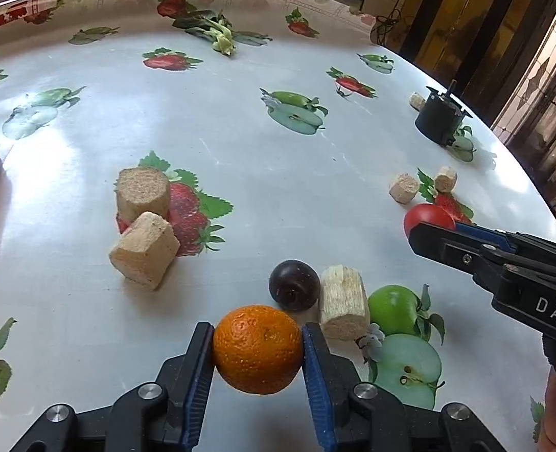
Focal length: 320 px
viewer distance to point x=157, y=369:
13.0 centimeters
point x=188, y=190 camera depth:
20.9 centimeters
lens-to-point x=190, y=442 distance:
6.5 centimeters
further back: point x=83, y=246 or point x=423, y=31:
point x=423, y=31
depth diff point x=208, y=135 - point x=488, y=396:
8.9 centimeters
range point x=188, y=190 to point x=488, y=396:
26.3 centimeters
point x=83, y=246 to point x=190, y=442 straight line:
13.9 centimeters
